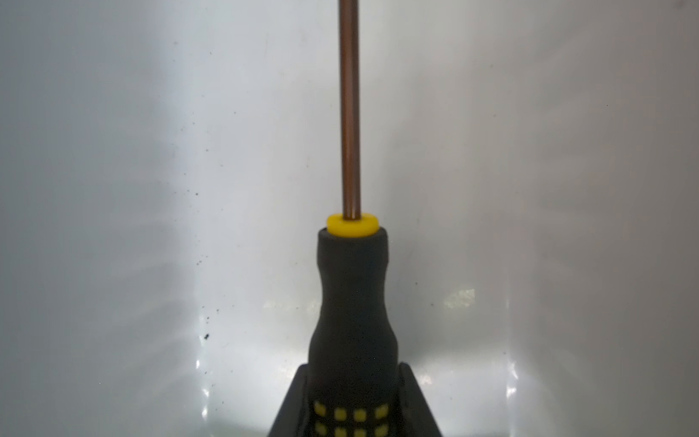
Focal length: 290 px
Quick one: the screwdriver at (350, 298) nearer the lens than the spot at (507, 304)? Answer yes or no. Yes
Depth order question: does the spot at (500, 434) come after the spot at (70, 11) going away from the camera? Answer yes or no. Yes
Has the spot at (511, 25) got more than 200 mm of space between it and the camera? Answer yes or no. No
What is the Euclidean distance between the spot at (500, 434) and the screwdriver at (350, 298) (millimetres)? 96 mm
